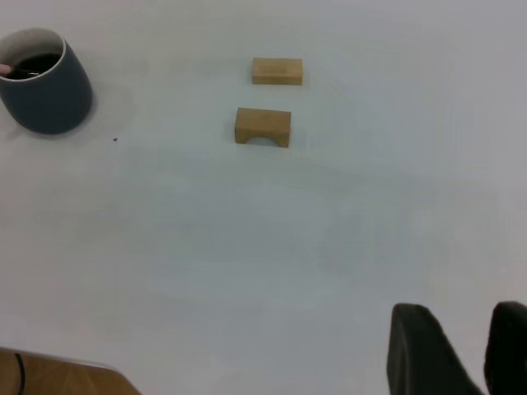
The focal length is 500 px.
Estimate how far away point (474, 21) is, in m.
0.651
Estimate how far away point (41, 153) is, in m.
0.536
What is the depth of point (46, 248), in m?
0.485
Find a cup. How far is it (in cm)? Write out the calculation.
Pixel: (50, 102)
Edge pixels: (46, 29), (46, 133)
Apparent size = 133 - 29 = 104 px
True size ≈ 10.7 cm
Depth = focal length · true size / apparent size = 500 · 10.7 / 104 = 51.4 cm
